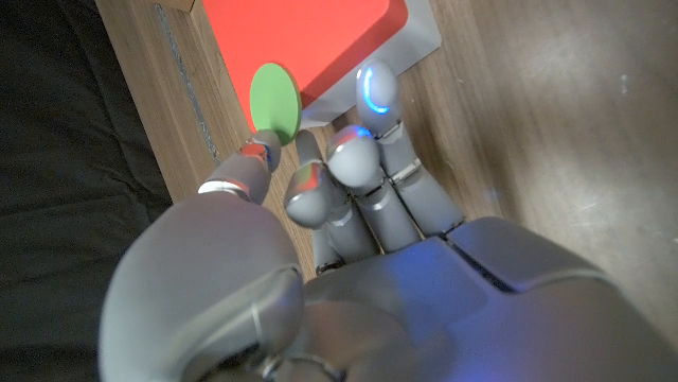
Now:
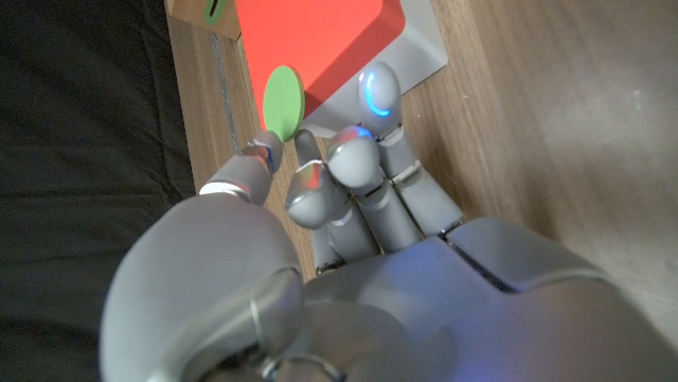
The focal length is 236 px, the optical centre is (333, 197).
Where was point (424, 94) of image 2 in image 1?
[417, 78]
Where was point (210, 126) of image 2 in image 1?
[172, 114]
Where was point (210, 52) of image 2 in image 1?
[156, 26]
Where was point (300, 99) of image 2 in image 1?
[296, 100]
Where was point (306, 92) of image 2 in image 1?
[302, 93]
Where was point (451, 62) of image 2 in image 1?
[445, 43]
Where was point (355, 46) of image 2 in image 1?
[355, 43]
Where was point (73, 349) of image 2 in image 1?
[66, 368]
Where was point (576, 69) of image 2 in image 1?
[570, 53]
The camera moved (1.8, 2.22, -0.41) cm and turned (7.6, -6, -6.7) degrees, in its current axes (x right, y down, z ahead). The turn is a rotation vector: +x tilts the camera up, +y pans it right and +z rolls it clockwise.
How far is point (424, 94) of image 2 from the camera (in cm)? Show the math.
Match in image 1: (417, 78)
Lens distortion: small, but non-square pixels can throw off triangulation
Estimated depth ≈ 17.1 cm
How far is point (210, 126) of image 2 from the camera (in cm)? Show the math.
Match in image 1: (172, 114)
Lens distortion: small, but non-square pixels can throw off triangulation
Estimated depth ≈ 47.8 cm
